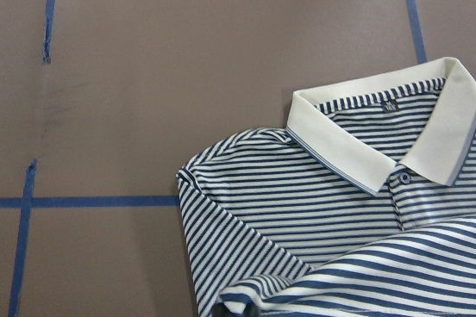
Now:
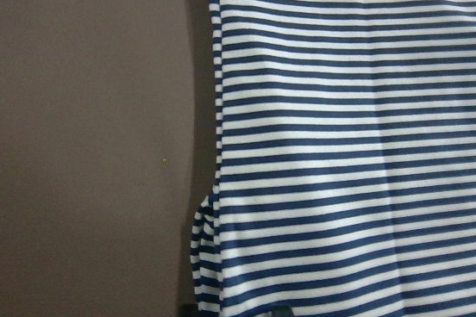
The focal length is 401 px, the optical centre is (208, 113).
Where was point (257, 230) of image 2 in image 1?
out of view
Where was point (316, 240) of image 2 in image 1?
out of view
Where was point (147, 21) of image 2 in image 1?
[157, 303]
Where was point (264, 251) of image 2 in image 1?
out of view
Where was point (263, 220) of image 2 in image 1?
out of view
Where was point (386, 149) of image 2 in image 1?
out of view
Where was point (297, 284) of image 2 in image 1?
out of view
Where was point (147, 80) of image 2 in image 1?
out of view
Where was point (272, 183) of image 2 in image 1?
out of view
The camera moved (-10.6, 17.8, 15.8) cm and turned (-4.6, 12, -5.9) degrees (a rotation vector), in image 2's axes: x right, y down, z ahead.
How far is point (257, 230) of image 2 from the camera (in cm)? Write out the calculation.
Match in image 1: out of view, so can't triangulate
Depth by eye ≈ 17.2 cm
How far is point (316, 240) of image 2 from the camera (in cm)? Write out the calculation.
Match in image 1: out of view, so can't triangulate
Depth by eye ≈ 17.6 cm
